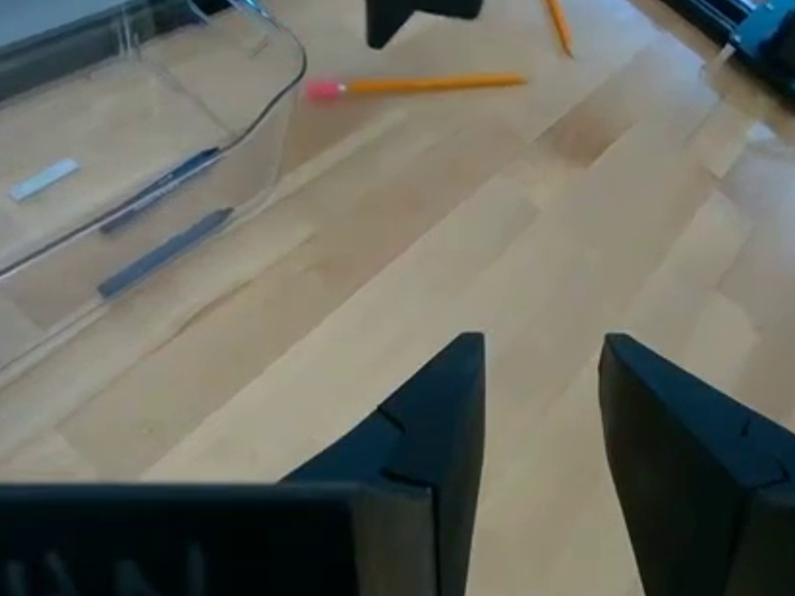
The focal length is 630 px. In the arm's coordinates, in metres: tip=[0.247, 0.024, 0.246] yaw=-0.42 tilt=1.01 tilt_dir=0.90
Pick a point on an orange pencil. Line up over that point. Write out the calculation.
Orange pencil: pixel (430, 84)
Spot straight below the gripper: (318, 583)
Offset right in the picture ≈ 0.033 m
Offset up in the picture ≈ 0.366 m
Picture right, in the arm's axes = (cos(yaw), sin(yaw)) = (cos(-0.42), sin(-0.42)) = (0.913, -0.408)
Picture up, in the arm's axes = (-sin(yaw), cos(yaw)) = (0.408, 0.913)
Move = offset right × picture right + offset up × picture up = 0.033 × (0.913, -0.408) + 0.366 × (0.408, 0.913) = (0.179, 0.321) m
Target = tip + move = (0.247, 0.024) + (0.179, 0.321) = (0.426, 0.345) m
Distance to move = √(0.179² + 0.321²) = 0.368 m
Already lined up (within 0.02 m)? 0.368 ≥ 0.02, so no
